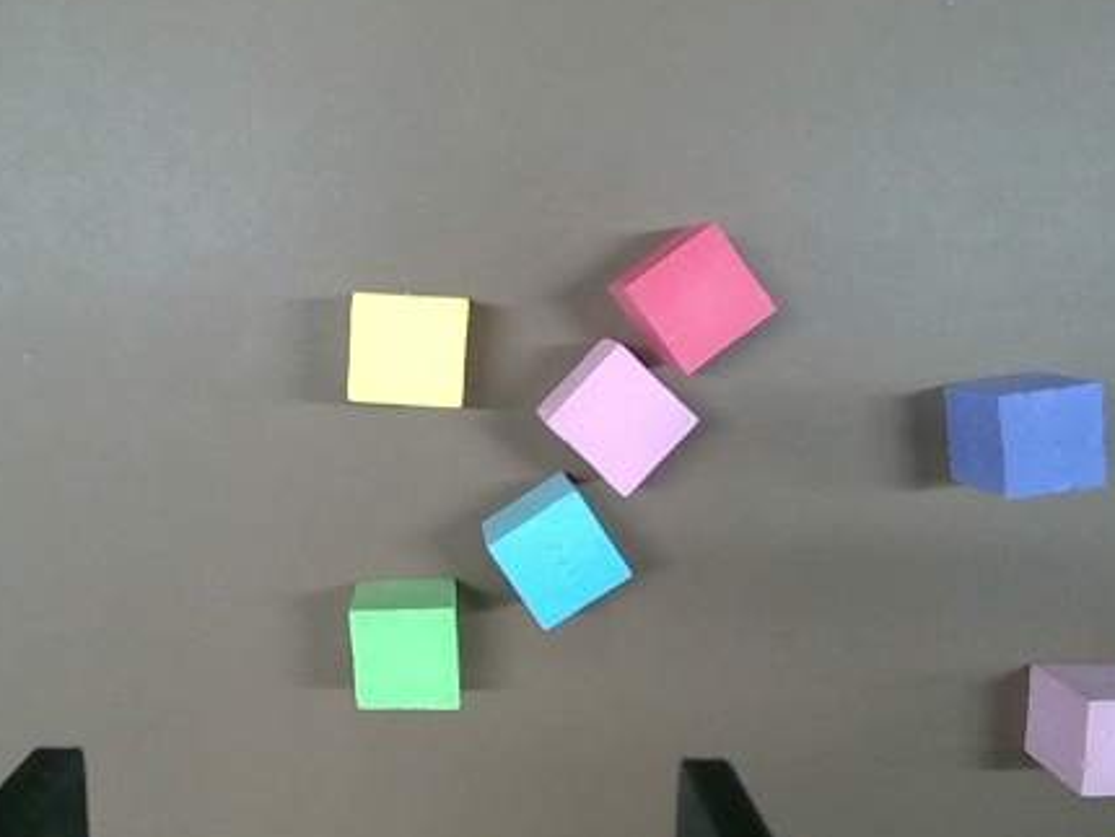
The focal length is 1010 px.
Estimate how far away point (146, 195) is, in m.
0.589
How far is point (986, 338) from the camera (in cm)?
60.4
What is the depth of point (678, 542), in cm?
62.0
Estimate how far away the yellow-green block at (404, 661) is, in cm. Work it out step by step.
Physical size: about 7.3 cm
Edges: (402, 582), (406, 709)
Size in the image = sqrt((406 - 402)^2 + (709 - 582)^2) = 127 px
Distance from the camera = focal length * physical size / size in the image = 1010 * 7.3 / 127 = 58.1 cm
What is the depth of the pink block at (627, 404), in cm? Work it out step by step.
Physical size: about 5.8 cm
Edges: (580, 452), (655, 377)
Size in the image = sqrt((655 - 580)^2 + (452 - 377)^2) = 106 px
Distance from the camera = focal length * physical size / size in the image = 1010 * 5.8 / 106 = 55.3 cm
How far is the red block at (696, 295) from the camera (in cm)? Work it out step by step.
Physical size: about 6.5 cm
Edges: (644, 333), (743, 262)
Size in the image = sqrt((743 - 644)^2 + (333 - 262)^2) = 122 px
Distance from the camera = focal length * physical size / size in the image = 1010 * 6.5 / 122 = 53.8 cm
